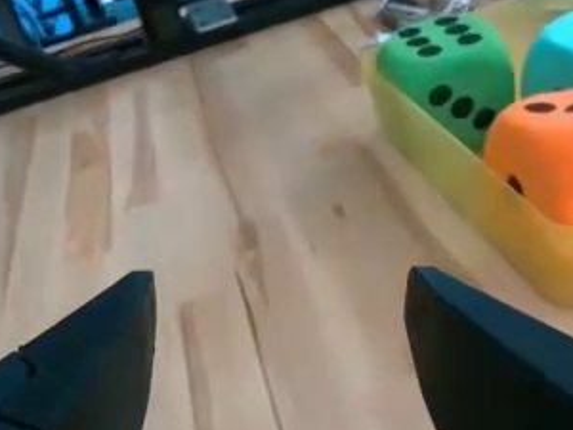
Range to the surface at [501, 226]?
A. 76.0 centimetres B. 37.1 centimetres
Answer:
B
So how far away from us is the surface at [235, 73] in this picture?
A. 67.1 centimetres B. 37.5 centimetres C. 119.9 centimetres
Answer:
A
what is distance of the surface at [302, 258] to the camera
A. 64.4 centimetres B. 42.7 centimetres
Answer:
B
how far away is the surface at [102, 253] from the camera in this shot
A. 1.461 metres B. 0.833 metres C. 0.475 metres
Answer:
C
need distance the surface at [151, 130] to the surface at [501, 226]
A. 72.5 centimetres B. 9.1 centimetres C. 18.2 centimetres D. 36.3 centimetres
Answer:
D
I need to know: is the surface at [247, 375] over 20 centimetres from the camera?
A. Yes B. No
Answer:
A
